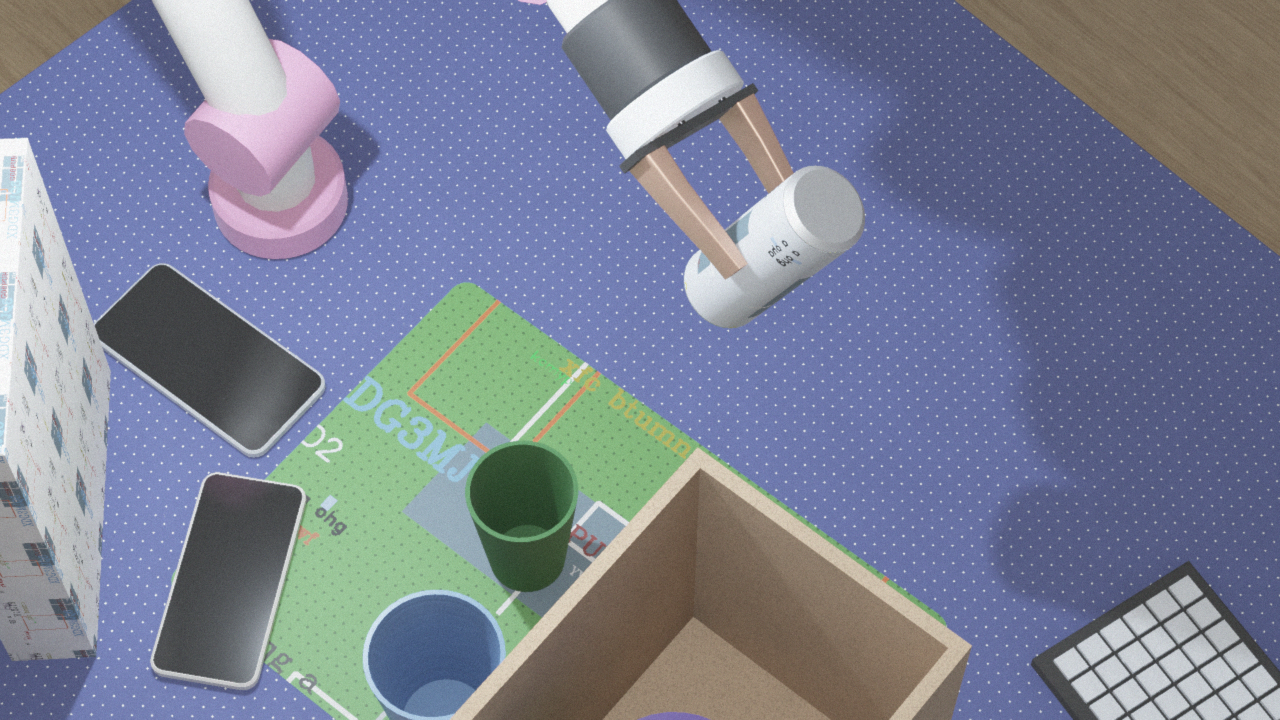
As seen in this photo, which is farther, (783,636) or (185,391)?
(185,391)

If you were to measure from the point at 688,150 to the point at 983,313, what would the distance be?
0.249 m

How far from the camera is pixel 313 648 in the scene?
174.1 centimetres

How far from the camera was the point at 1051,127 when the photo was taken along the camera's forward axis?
194.4cm

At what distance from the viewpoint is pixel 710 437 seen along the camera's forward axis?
5.966ft

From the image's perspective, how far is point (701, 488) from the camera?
1581 millimetres

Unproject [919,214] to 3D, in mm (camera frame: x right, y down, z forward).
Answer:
(201, -105, 1907)

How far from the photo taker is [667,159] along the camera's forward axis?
152.8cm

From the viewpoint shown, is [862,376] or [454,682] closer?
[454,682]

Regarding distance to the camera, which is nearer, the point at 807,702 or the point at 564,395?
the point at 807,702

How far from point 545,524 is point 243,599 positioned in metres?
0.206

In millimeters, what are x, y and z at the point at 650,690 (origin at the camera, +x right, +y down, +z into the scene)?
(7, 215, 1723)

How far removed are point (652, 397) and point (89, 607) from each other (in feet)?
1.334

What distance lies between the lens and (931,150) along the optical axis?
193.4cm

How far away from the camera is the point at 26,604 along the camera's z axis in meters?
1.660

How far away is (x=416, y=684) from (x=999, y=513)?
0.409m

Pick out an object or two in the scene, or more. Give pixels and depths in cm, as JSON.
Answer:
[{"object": "phone", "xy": [209, 360], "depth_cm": 183.8}, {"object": "cup", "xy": [523, 508], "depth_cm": 176.3}]

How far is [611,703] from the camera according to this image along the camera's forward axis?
5.604 ft
